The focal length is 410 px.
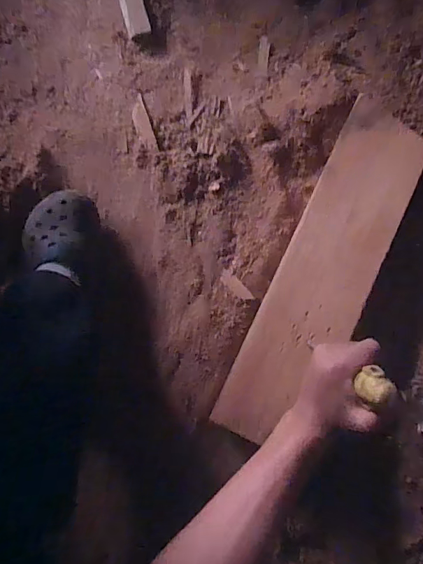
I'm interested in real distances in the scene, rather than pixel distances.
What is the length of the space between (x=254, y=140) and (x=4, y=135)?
39.4 centimetres

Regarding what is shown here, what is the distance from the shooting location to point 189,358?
1.869 ft

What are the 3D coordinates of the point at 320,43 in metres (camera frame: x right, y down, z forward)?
(0.178, -0.388, 0.648)

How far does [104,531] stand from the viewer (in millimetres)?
547

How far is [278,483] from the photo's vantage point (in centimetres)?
34.5

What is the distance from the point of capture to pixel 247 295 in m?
0.574

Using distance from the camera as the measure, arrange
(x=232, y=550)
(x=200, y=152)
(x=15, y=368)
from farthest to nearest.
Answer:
(x=200, y=152) > (x=15, y=368) > (x=232, y=550)

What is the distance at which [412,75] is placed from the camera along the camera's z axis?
61.1 cm

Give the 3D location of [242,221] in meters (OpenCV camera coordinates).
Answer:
(0.048, -0.092, 0.615)

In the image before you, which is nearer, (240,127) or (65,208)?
(65,208)

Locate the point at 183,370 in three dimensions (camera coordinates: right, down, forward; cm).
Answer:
(-3.8, 12.2, 57.0)

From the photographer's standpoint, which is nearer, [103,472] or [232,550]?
[232,550]

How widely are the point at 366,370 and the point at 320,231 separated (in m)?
0.253

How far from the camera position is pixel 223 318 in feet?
1.879

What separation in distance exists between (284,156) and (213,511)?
1.630 ft

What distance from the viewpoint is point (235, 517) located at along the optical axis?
0.335 metres

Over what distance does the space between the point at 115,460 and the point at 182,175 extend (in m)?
0.420

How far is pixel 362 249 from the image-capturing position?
0.533 meters

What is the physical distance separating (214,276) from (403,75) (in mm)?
426

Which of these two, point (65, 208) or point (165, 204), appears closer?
point (65, 208)

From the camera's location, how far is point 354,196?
0.553 metres

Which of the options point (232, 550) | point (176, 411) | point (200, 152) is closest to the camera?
point (232, 550)

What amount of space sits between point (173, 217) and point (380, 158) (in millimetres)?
309
